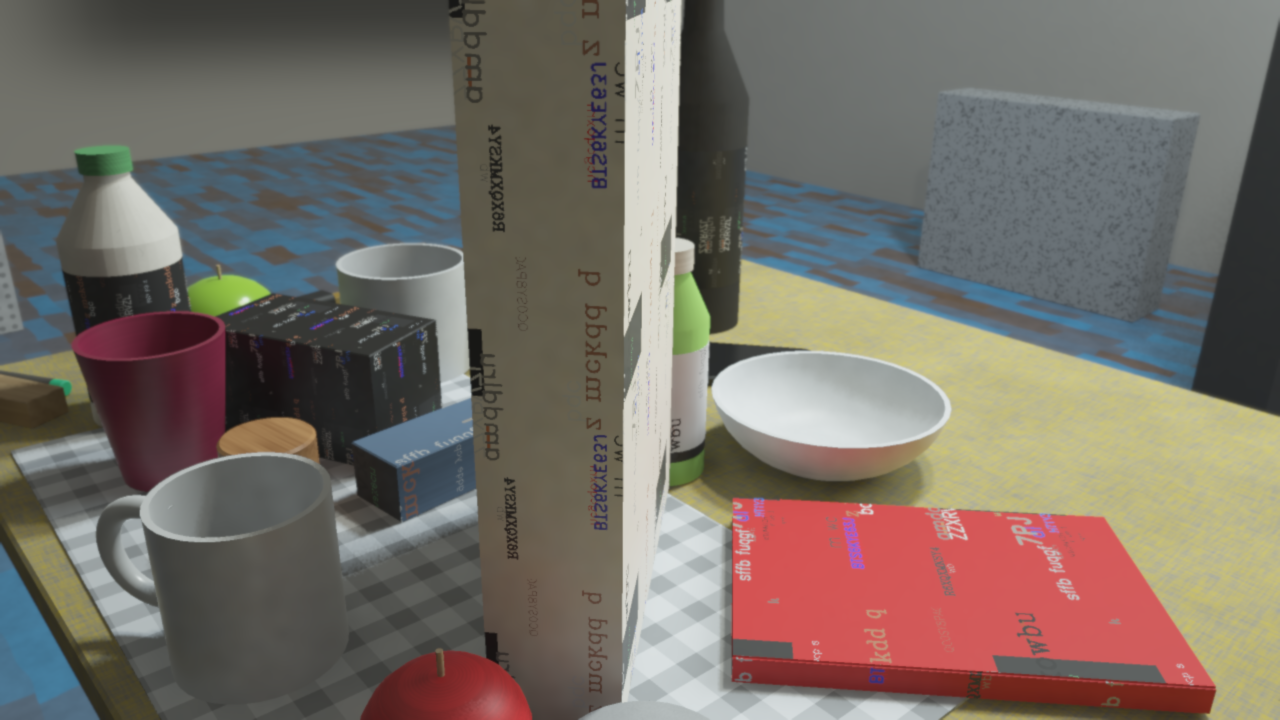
### Taking depth into account, what's the distance between the box @ (x=329, y=368) and the mug @ (x=242, y=586)? [inches] Round it.
8in

### How far off is the box @ (x=329, y=368) from whoever took this picture? [inches] Round it.
23in

### Quick sanity check: the spot at (x=551, y=516) more than 20in out from the camera? Reply YES or NO.
NO

